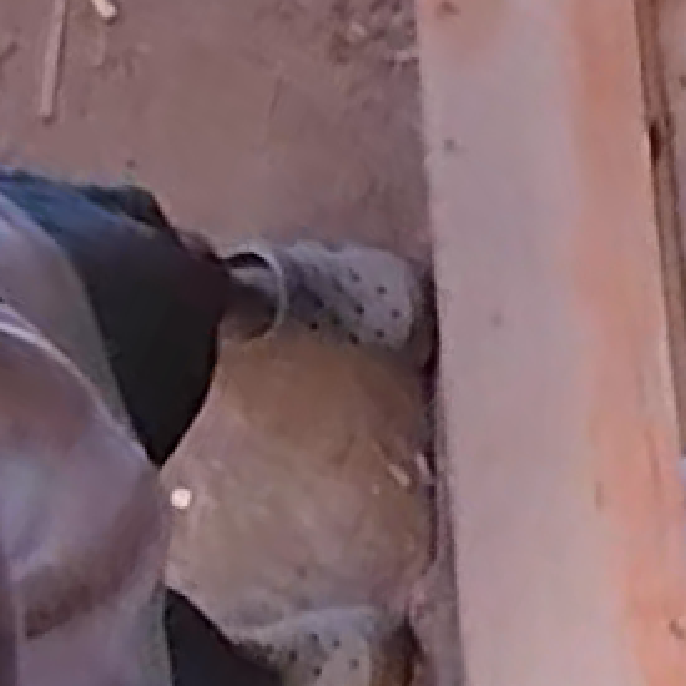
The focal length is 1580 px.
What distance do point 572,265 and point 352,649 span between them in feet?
2.75

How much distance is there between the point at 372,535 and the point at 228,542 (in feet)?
0.46

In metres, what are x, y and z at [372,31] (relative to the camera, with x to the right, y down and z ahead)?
(0.030, -0.322, 1.622)

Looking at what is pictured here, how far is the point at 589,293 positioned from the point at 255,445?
858 millimetres

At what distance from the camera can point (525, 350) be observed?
697mm

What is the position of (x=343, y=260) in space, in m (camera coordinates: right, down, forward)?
(0.000, -0.078, 1.506)

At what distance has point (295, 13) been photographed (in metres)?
1.64

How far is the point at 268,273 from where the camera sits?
4.914ft

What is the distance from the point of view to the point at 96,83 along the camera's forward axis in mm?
1672

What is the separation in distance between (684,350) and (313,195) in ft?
3.15

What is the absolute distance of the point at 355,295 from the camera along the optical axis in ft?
4.90

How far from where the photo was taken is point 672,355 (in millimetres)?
691

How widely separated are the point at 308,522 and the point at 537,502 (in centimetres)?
87.7

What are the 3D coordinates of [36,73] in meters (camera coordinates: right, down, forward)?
(-0.320, -0.283, 1.684)

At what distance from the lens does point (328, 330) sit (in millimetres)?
1485

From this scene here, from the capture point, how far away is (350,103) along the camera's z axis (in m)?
1.62

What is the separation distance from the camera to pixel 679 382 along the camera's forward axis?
689 millimetres

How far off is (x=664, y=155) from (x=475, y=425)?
0.495 ft
